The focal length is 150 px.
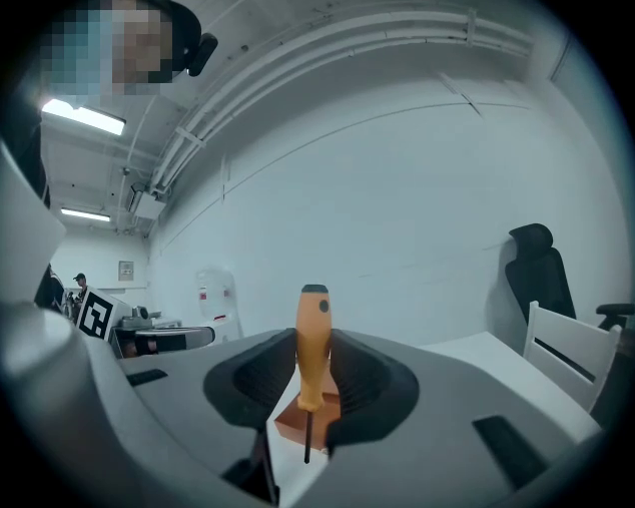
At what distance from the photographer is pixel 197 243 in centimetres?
162.7

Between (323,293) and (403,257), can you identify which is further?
(403,257)

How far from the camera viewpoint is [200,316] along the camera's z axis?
1520 mm

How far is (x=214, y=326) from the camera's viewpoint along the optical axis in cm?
103.0

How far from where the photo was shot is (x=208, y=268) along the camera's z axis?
116.3 cm

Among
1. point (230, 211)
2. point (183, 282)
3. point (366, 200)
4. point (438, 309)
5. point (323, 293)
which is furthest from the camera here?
point (183, 282)

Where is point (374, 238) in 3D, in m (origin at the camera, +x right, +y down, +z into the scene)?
(0.323, -0.086, 0.830)

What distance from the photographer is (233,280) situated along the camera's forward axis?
127.9 centimetres

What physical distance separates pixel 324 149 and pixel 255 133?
101.0 cm

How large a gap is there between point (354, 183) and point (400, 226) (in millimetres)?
395

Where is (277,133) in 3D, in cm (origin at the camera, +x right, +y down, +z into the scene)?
(-38.9, -119.1, 123.7)

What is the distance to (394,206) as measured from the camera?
31.34 inches

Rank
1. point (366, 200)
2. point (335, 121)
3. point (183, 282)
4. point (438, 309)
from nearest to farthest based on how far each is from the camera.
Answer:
point (438, 309) → point (366, 200) → point (335, 121) → point (183, 282)

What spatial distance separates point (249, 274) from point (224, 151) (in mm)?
1725

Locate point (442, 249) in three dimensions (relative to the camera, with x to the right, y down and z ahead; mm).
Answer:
(666, -22, 674)

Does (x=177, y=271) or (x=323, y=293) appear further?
(x=177, y=271)

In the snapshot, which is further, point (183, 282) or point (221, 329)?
point (183, 282)

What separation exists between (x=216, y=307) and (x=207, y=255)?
692 millimetres

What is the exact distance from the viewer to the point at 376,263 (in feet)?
2.672

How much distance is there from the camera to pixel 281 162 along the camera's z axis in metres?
1.162

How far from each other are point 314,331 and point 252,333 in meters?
1.340

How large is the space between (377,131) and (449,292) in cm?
112.4

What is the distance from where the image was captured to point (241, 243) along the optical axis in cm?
126.3
